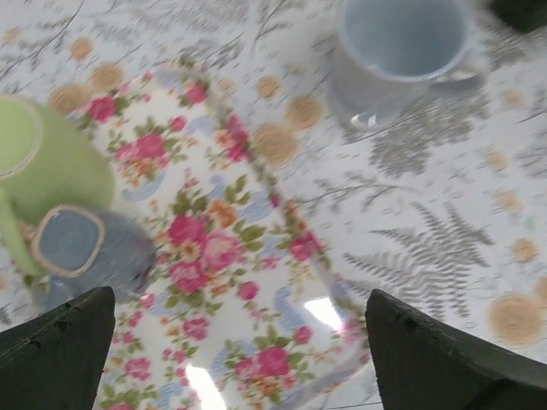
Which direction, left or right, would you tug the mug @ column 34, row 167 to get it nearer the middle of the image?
right
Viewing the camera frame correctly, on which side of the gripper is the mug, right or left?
left
